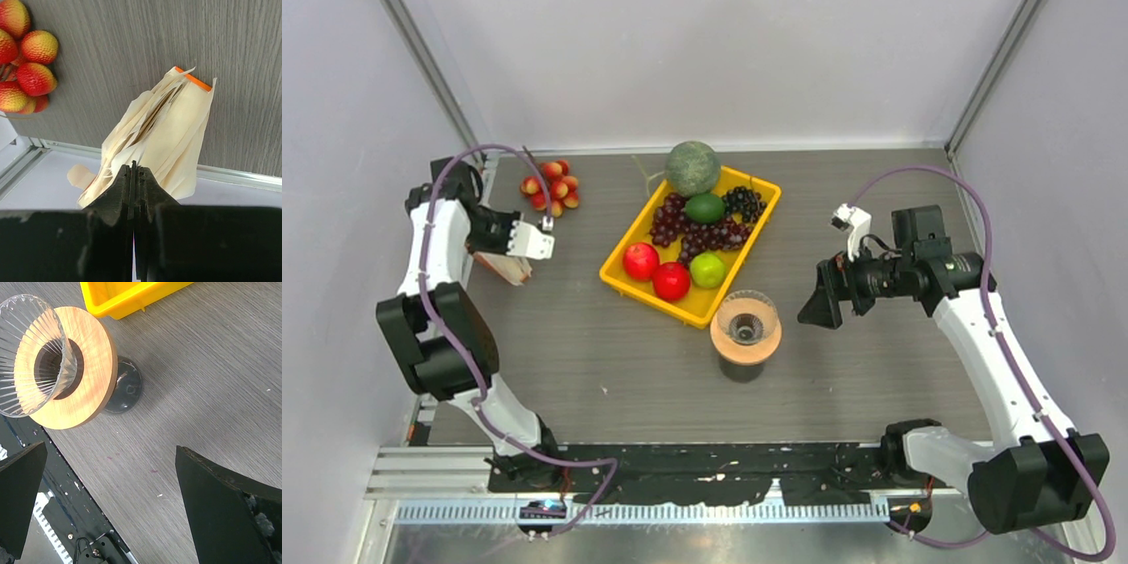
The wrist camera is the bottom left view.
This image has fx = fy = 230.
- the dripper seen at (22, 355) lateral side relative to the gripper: left
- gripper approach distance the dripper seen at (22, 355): 12.6cm
